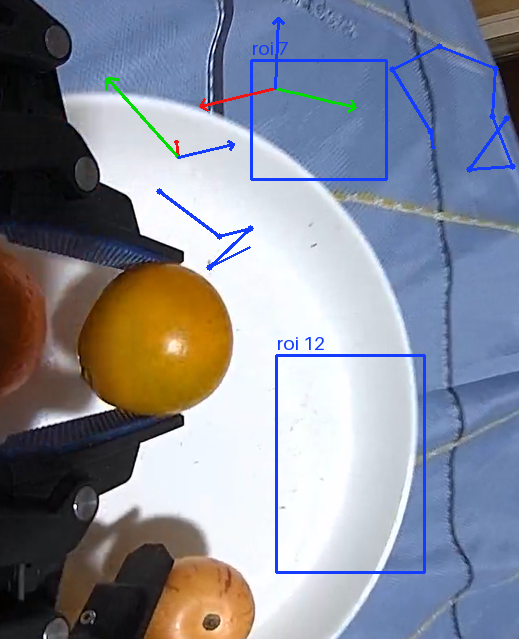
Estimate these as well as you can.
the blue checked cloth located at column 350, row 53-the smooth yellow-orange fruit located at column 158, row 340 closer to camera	the smooth yellow-orange fruit
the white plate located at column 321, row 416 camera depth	20.3 cm
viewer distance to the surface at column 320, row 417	20.3 cm
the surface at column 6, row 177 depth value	6.3 cm
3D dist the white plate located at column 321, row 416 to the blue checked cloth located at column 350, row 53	21.5 cm
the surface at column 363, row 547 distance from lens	19.2 cm
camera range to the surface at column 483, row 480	29.2 cm
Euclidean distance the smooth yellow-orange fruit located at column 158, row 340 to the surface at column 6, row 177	4.7 cm
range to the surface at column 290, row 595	18.6 cm
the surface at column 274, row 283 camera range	19.2 cm
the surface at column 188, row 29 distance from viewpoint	17.9 cm
